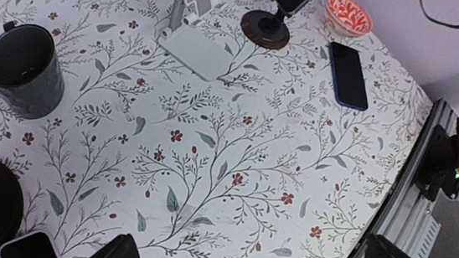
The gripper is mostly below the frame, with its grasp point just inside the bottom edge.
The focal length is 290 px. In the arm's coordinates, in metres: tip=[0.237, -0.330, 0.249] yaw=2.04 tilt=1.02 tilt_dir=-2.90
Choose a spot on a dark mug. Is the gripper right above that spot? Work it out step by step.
Dark mug: pixel (23, 70)
Where the gripper would land: (175, 256)
Offset right in the picture ~ -0.239 m
Offset up in the picture ~ 0.191 m
Picture right, in the arm's axes = (cos(yaw), sin(yaw)) = (cos(2.04), sin(2.04)) = (-0.452, 0.892)
Picture up, in the arm's axes = (-sin(yaw), cos(yaw)) = (-0.892, -0.452)
Move = offset right * picture right + offset up * picture up = -0.239 * (-0.452, 0.892) + 0.191 * (-0.892, -0.452) = (-0.062, -0.300) m
New position = tip + move = (0.237, -0.330) + (-0.062, -0.300) = (0.175, -0.630) m
Distance to move = sqrt((-0.062)**2 + (-0.300)**2) = 0.306 m
Lined up (within 0.02 m)? 0.306 >= 0.02, so no
